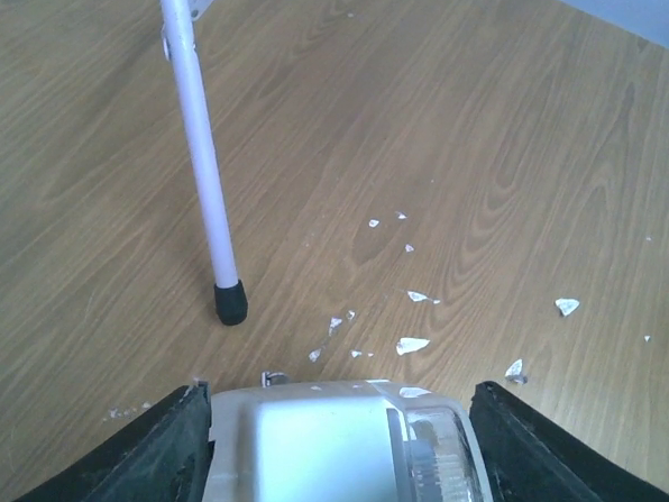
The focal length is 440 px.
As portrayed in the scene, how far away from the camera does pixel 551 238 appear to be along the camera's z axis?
33.3cm

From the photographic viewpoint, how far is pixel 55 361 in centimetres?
25.9

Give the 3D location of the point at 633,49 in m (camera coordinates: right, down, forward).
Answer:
(0.301, -0.202, 0.439)

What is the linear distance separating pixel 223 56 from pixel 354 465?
376 millimetres

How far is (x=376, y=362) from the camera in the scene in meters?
0.280

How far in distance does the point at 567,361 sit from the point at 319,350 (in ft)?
0.549

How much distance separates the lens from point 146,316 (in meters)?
0.276

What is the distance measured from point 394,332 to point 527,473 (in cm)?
22.0

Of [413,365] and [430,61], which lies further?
[430,61]

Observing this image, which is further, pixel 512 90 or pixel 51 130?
pixel 512 90

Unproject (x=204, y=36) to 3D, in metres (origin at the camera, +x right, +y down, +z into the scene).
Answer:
(-0.113, -0.187, 0.383)

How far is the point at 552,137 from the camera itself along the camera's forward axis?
37.7 centimetres

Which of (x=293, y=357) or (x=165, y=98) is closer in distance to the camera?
(x=293, y=357)

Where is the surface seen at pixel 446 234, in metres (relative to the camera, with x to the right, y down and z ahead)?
(0.082, -0.012, 0.325)

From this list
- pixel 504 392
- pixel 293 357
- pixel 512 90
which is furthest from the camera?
pixel 512 90

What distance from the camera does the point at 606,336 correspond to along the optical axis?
0.999 ft

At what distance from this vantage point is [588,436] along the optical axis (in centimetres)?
27.4

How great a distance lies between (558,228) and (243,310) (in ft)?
0.803

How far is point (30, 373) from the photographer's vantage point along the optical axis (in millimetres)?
255

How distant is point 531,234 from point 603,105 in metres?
0.170

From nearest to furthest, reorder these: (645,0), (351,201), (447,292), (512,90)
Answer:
1. (447,292)
2. (351,201)
3. (512,90)
4. (645,0)

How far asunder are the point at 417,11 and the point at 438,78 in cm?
8.7

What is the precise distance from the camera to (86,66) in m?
0.355
